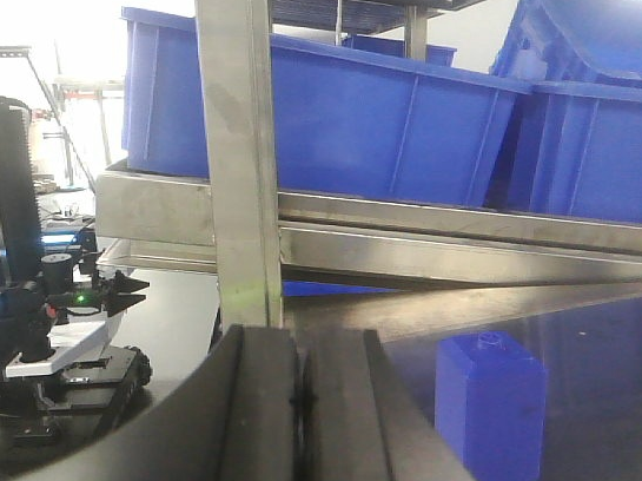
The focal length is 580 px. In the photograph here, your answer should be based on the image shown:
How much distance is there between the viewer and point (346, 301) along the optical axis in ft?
1.893

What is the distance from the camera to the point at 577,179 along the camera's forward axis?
0.667 meters

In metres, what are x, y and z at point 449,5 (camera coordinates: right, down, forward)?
(0.218, -0.402, 1.009)

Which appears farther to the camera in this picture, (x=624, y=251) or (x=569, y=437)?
(x=624, y=251)

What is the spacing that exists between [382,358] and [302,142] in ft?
1.878

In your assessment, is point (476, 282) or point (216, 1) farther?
point (476, 282)

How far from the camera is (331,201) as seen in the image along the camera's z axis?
620 millimetres

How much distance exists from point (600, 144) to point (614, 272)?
0.467 feet

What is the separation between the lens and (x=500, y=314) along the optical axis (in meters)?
0.550

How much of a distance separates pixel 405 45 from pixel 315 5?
0.175 metres

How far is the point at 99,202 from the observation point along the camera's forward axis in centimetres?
59.2

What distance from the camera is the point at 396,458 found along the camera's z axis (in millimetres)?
76

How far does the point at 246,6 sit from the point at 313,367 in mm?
472

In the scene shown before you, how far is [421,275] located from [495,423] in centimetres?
29.6

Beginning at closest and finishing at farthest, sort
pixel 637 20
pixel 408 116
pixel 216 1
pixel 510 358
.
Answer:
pixel 510 358, pixel 216 1, pixel 408 116, pixel 637 20

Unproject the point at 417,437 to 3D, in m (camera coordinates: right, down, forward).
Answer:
(0.013, 0.027, 0.082)

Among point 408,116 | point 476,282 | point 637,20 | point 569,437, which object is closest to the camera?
point 569,437

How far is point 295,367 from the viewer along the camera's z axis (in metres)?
0.099

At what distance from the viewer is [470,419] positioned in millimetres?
314

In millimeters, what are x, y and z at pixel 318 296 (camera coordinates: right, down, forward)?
(-2, 57, 595)

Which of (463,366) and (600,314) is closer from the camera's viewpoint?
(463,366)

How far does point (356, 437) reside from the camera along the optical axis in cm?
8.0

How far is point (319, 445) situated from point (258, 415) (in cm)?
1.0
